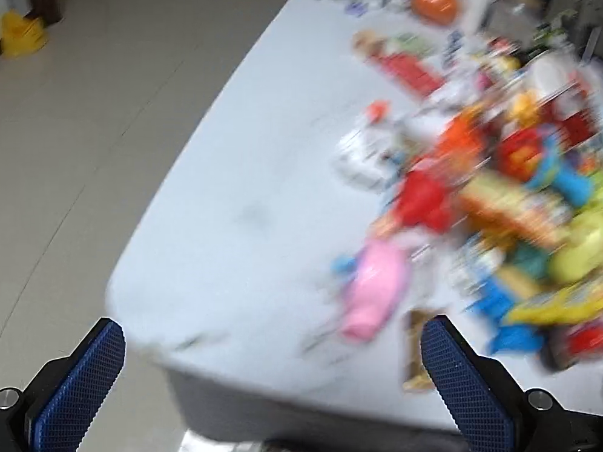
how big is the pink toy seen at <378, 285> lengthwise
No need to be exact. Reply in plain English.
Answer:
It measures roughly 0.07 meters.
